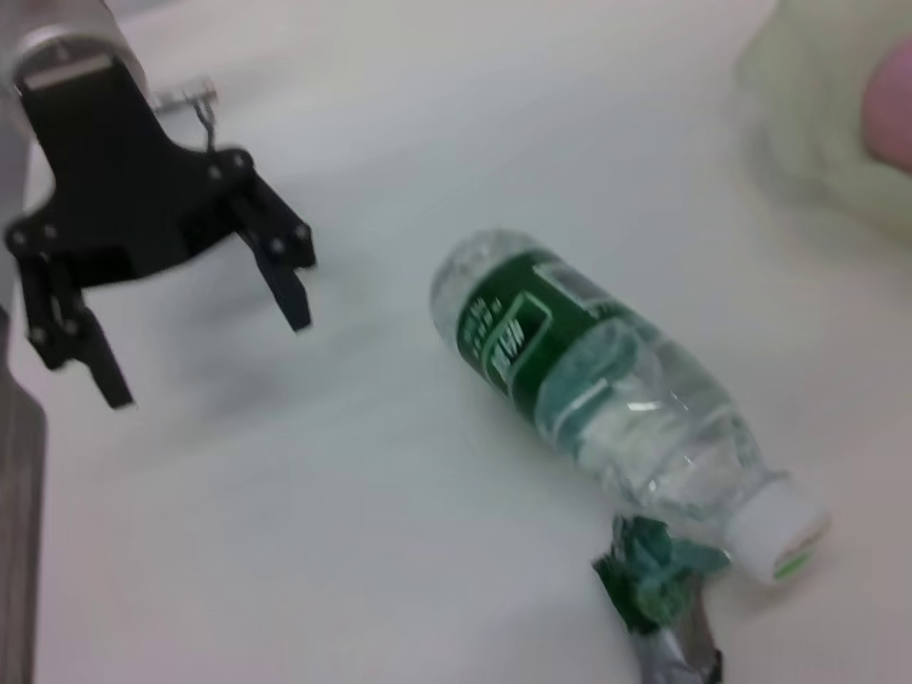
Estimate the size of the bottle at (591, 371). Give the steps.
Actual size: about 17.7 cm
Edge pixels: (460, 245), (796, 569)
Apparent size = sqrt((796 - 460)^2 + (569 - 245)^2) = 467 px
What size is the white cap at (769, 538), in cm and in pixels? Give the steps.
Actual size: about 2.9 cm
Edge pixels: (744, 567), (806, 497)
Apparent size = sqrt((806 - 744)^2 + (567 - 497)^2) = 94 px
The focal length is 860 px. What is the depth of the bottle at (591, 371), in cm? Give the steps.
Depth = focal length * actual size / apparent size = 860 * 17.7 / 467 = 32.6 cm
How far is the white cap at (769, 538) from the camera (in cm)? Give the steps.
Depth = focal length * actual size / apparent size = 860 * 2.9 / 94 = 26.5 cm
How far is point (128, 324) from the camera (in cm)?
46.0
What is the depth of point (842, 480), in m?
0.32
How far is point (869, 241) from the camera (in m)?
0.39
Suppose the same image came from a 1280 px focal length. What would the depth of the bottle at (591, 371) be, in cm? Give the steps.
Depth = focal length * actual size / apparent size = 1280 * 17.7 / 467 = 48.5 cm
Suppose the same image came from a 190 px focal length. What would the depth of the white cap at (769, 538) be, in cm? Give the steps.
Depth = focal length * actual size / apparent size = 190 * 2.9 / 94 = 5.9 cm
